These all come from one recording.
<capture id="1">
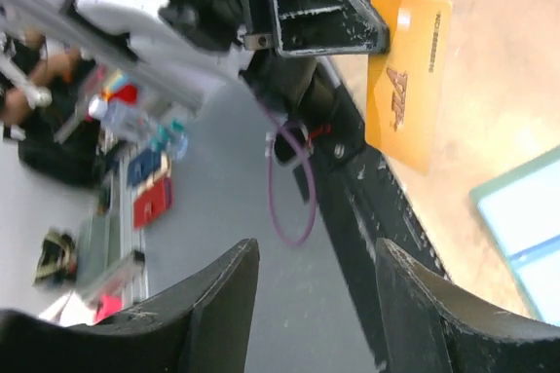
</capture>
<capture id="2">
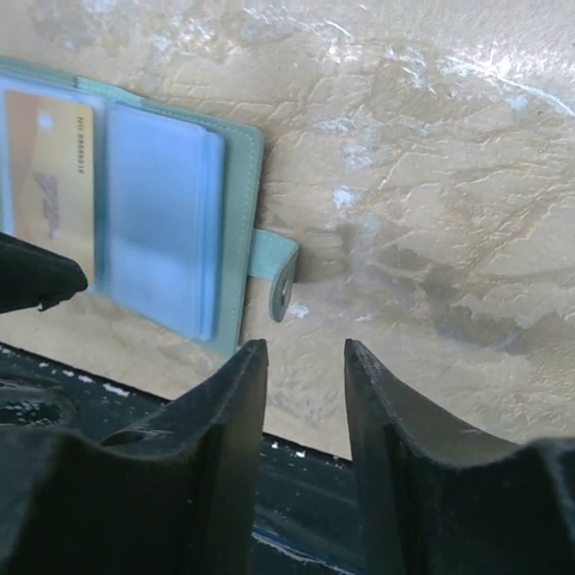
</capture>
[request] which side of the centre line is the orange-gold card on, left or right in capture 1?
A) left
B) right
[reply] B
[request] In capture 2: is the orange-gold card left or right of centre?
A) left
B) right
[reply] A
